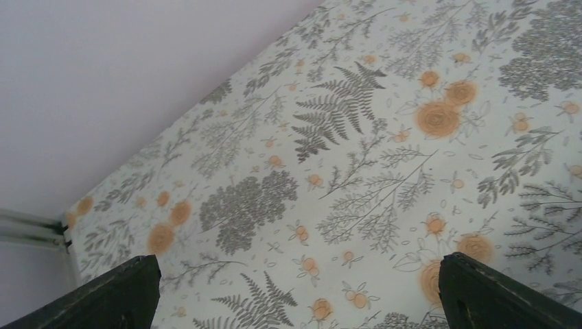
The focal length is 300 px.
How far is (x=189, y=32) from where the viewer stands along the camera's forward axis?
1.264 feet

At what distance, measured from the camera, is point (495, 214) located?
0.904ft

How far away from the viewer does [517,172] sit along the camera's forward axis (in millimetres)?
284

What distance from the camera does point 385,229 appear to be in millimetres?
300

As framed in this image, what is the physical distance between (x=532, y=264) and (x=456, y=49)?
24.9 cm

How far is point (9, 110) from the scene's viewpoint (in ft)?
1.09

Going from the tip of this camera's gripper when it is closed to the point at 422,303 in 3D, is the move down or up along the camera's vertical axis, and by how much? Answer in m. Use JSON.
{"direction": "down", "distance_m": 0.092}

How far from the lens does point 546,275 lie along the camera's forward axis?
9.71 inches

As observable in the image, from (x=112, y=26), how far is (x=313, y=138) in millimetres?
263

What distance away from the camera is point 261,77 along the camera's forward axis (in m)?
0.43

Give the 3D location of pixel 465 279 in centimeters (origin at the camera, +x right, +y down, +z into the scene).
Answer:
(4.7, 3.1, 7.9)

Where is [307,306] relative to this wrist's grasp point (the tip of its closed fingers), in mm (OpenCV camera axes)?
(13, 107, 198)

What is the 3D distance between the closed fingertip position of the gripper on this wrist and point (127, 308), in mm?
49

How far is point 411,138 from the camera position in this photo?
12.98 inches

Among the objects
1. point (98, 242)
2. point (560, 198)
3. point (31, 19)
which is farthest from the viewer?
point (98, 242)

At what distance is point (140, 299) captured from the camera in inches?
3.34

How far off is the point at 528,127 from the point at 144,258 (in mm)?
357

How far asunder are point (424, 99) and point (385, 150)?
7.8 centimetres

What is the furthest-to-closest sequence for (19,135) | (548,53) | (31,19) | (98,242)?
(98,242) → (19,135) → (548,53) → (31,19)

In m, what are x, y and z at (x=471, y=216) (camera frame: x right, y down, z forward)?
(0.171, 0.051, 0.280)

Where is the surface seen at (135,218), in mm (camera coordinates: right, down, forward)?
(-213, 74, 402)

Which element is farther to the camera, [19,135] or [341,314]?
[19,135]

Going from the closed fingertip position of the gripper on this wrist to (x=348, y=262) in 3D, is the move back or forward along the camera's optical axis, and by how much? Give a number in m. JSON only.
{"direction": "forward", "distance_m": 0.203}

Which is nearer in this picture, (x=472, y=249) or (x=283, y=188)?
(x=472, y=249)

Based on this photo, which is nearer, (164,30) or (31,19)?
(31,19)

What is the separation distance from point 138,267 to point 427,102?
340 millimetres

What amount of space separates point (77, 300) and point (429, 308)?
0.28 metres
